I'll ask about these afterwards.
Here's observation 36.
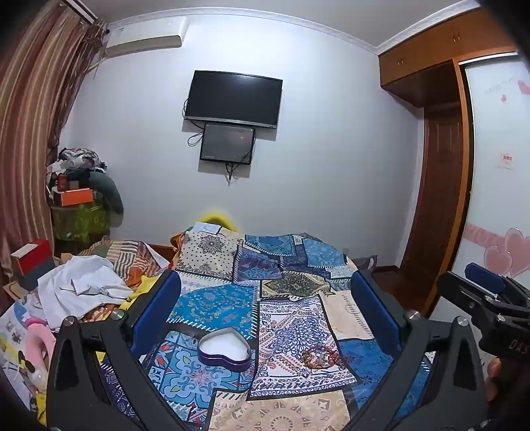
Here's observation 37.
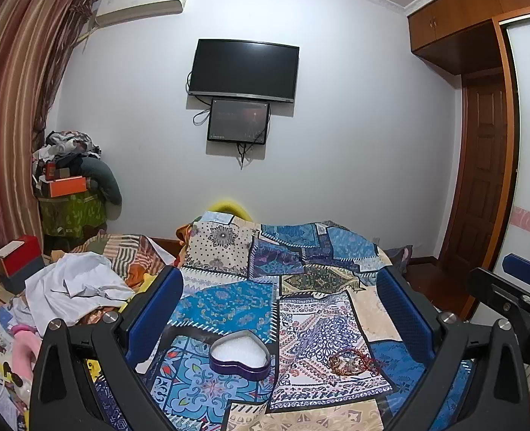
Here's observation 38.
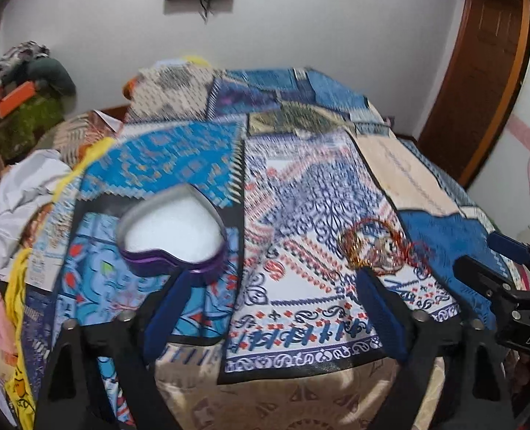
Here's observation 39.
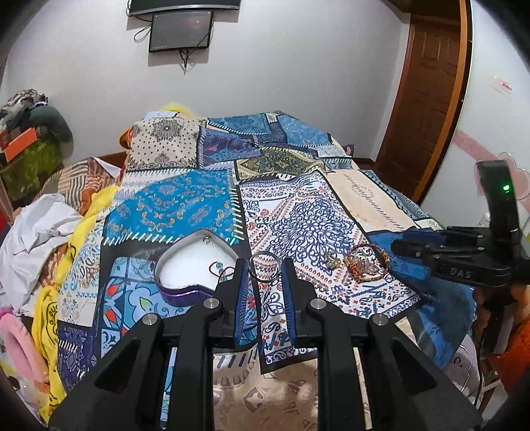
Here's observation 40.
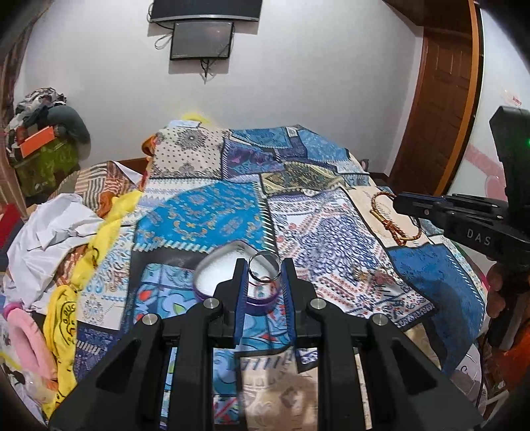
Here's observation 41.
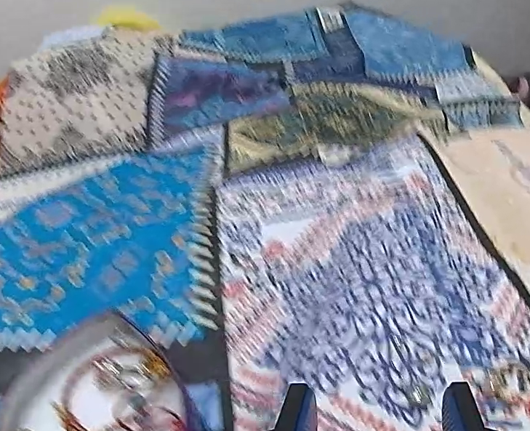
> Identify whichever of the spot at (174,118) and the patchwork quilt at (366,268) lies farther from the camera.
the spot at (174,118)
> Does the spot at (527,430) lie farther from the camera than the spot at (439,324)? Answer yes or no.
no
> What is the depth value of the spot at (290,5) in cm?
~141cm
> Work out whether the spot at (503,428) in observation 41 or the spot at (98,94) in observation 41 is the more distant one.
the spot at (98,94) in observation 41
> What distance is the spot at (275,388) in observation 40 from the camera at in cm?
~14cm
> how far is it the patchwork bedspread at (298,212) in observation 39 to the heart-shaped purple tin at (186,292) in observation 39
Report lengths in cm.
~19cm
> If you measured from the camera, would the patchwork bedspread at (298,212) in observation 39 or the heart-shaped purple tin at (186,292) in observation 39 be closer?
the heart-shaped purple tin
